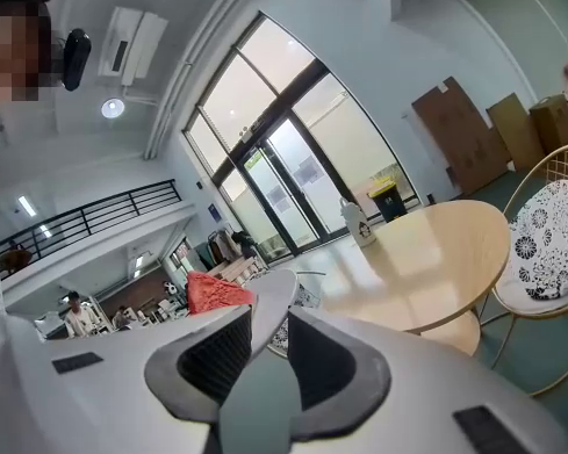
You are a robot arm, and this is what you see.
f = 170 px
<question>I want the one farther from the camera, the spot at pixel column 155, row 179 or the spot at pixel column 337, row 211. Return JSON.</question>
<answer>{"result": "spot at pixel column 155, row 179"}</answer>
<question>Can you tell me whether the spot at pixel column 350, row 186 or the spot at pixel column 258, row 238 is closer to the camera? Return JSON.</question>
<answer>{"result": "spot at pixel column 350, row 186"}</answer>
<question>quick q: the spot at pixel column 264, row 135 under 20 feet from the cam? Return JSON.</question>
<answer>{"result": true}</answer>
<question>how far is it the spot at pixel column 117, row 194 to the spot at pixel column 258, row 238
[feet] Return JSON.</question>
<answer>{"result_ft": 11.8}</answer>
